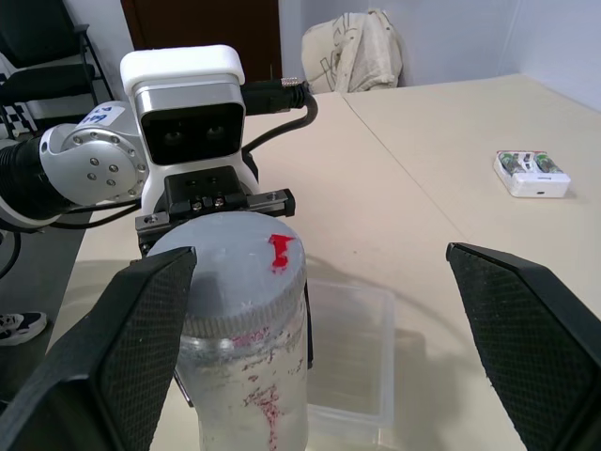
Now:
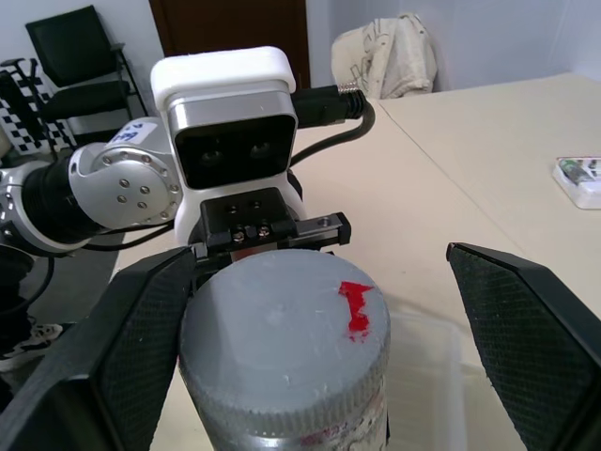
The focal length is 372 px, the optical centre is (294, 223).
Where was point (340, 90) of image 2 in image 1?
[284, 83]
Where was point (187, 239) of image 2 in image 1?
[152, 209]
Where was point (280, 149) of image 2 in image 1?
[232, 132]
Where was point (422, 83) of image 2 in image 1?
[387, 78]
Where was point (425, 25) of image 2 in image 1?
[392, 22]
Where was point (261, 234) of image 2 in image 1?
[216, 204]
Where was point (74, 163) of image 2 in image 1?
[45, 142]
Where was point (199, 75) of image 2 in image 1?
[158, 62]
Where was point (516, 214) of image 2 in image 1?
[458, 201]
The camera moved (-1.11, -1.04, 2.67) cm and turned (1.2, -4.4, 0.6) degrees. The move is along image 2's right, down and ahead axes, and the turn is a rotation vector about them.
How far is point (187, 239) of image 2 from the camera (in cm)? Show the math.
Same point in image 1: (152, 209)
Lens distortion: small
Corrected for the turn = (152, 209) rotated by (-1.2, 4.4, -0.6) degrees = (184, 218)
Disparity in y = 218 - 239 = -21 px
Pixels from centre = 218 - 223 = -5 px
Depth = (focal length · move down - pixels from centre · move ahead) / disparity = (372 · (-1.04) - (-5) · 2.67) / (-21) = (-386.88 - (-13.35)) / (-21) = -373.53 / (-21) = 17.8 cm
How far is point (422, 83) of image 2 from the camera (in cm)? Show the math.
Same point in image 1: (387, 78)
Lens distortion: small
Corrected for the turn = (387, 78) rotated by (-1.2, 4.4, -0.6) degrees = (416, 83)
Disparity in x = 416 - 422 = -6 px, too small to triangulate
Estimated depth ≈ 106.7 cm
